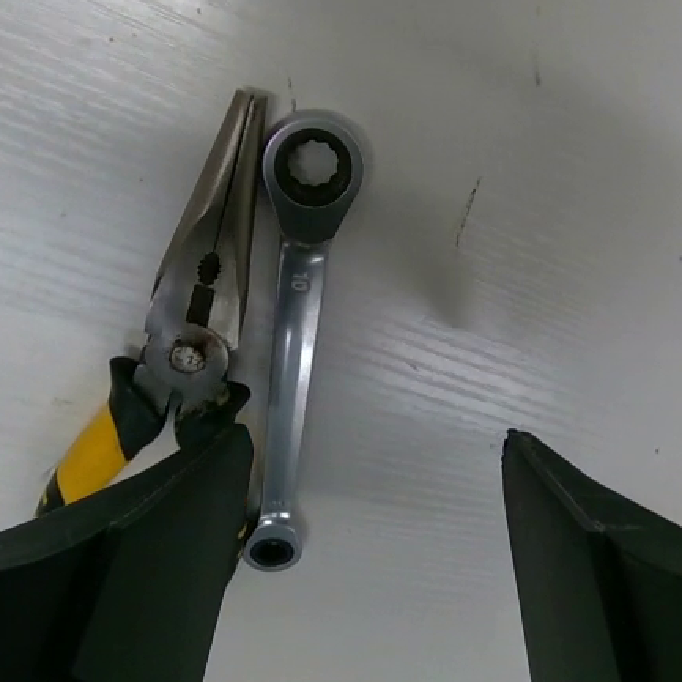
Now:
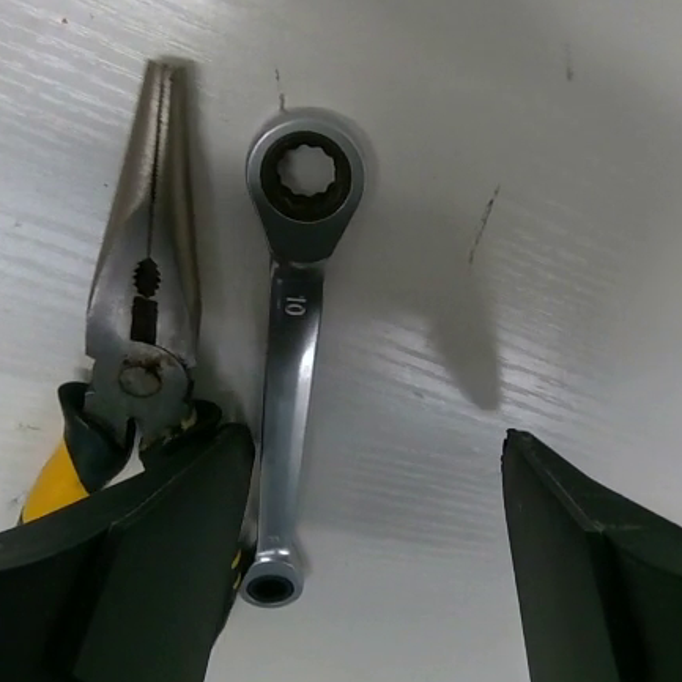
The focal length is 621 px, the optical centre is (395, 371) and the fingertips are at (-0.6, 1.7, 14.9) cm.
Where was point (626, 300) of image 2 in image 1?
[594, 278]
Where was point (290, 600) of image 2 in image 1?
[290, 564]
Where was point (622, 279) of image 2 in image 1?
[591, 260]
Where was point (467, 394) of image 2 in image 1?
[455, 366]
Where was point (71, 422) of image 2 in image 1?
[118, 390]
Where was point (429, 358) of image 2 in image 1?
[421, 333]
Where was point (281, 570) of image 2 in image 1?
[282, 534]
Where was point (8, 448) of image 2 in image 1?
[43, 421]
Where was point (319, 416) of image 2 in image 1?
[320, 386]
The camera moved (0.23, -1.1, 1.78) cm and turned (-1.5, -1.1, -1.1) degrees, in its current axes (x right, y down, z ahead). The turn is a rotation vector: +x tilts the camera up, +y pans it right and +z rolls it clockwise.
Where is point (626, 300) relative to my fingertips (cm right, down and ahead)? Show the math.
Match in image 1: (594, 278)
Lens distortion: small
Corrected for the turn = (594, 278) rotated by (1.5, 1.1, 1.1) degrees = (610, 265)
Disparity in y = 265 - 300 = -35 px
Pixels from centre = 265 - 371 = -106 px
Depth = (focal length * move down - pixels from centre * move ahead) / disparity = (621 * (-1.1) - (-106) * 1.78) / (-35) = (-683.1 - (-188.68)) / (-35) = -494.42 / (-35) = 14.1 cm
Right of the camera = (x - centre x) * depth / focal length = (626 - 395) * 14.1 / 621 = 5.2 cm
Down from the camera = (y - centre y) * depth / focal length = (300 - 371) * 14.1 / 621 = -1.6 cm
From the fingertips = (right, down, depth) - fingertips = (5.2, -1.6, 14.1) - (-0.6, 1.7, 14.9) = (5.8, -3.3, -0.8) cm
Would the fingertips close on that exact spot? no
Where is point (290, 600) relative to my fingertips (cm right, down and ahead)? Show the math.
Match in image 1: (290, 564)
Lens distortion: small
Corrected for the turn = (290, 564) rotated by (1.5, 1.1, 1.1) degrees = (299, 544)
Disparity in y = 544 - 600 = -56 px
Pixels from centre = 544 - 371 = 173 px
Depth = (focal length * move down - pixels from centre * move ahead) / disparity = (621 * (-1.1) - 173 * 1.78) / (-56) = (-683.1 - 307.94) / (-56) = -991.04 / (-56) = 17.7 cm
Right of the camera = (x - centre x) * depth / focal length = (290 - 395) * 17.7 / 621 = -3.0 cm
Down from the camera = (y - centre y) * depth / focal length = (600 - 371) * 17.7 / 621 = 6.5 cm
From the fingertips = (right, down, depth) - fingertips = (-3.0, 6.5, 17.7) - (-0.6, 1.7, 14.9) = (-2.4, 4.8, 2.8) cm
Would the fingertips close on that exact spot? no
